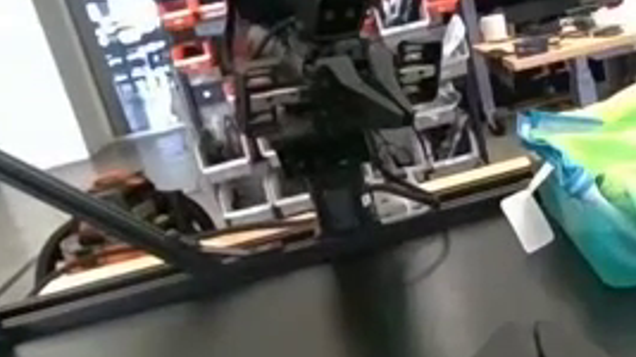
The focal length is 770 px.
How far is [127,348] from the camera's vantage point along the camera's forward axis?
0.687 meters

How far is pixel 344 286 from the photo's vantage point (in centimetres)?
68.5

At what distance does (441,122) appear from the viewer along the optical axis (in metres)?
2.369

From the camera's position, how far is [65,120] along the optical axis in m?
5.557

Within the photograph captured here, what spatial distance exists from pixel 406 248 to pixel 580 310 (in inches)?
9.63

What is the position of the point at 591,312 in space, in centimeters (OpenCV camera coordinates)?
(18.8, 9.2, 50.3)

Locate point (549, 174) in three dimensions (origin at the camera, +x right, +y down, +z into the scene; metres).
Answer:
(0.190, -0.003, 0.614)

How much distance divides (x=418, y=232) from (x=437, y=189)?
0.269 feet

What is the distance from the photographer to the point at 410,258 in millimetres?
703

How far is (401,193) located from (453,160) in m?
1.679

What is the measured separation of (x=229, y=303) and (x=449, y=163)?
5.809 feet

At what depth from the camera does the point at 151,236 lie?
751mm

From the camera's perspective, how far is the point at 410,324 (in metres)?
0.570

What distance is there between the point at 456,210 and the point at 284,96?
0.755 feet

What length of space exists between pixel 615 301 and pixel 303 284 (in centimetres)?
30.4

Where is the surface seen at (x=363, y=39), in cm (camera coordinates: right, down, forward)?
(4.0, -11.4, 64.3)

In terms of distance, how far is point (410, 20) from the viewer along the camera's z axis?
2.334 m

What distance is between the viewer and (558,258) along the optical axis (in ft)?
1.994
